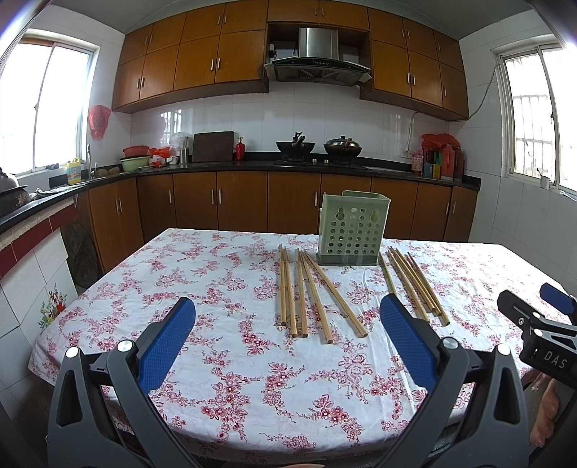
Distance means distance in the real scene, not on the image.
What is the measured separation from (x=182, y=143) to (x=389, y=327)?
233.6cm

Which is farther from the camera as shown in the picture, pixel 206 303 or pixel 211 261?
pixel 211 261

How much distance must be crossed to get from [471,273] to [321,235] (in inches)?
15.65

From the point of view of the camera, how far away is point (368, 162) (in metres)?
2.039

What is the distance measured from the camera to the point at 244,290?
1.152 feet

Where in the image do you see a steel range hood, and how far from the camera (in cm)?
(317, 54), 142.8 cm

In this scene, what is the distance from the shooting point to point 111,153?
1703 millimetres

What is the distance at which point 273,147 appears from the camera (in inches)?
79.13

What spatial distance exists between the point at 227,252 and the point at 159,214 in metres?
1.522

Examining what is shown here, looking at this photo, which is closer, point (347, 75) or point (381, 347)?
point (381, 347)

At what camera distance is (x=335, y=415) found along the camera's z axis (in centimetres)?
15.3

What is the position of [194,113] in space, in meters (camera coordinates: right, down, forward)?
(-0.964, -1.245, 1.903)

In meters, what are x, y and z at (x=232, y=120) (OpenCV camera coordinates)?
(-0.542, -1.112, 1.930)

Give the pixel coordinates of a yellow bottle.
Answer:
(73, 171)

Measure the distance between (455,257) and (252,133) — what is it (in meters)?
1.976

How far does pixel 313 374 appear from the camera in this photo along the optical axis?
0.203 metres

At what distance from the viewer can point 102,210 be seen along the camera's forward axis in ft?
3.839

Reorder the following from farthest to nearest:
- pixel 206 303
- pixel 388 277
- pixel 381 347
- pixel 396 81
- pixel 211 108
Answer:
pixel 211 108, pixel 396 81, pixel 388 277, pixel 206 303, pixel 381 347

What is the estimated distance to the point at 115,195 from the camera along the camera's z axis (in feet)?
4.275
